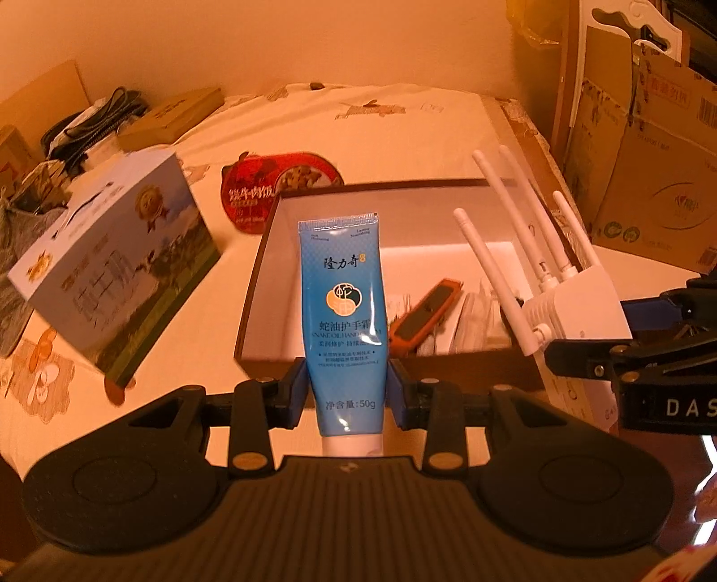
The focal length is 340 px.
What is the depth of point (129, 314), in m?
0.375
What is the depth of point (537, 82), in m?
0.808
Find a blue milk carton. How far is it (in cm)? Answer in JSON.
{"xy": [120, 264], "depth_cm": 34.6}
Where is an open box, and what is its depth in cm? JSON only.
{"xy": [268, 278], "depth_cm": 37.1}
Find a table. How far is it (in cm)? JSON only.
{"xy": [403, 134], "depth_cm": 75.0}
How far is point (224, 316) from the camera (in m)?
0.446
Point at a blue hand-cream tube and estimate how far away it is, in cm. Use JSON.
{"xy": [342, 313], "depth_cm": 15.9}
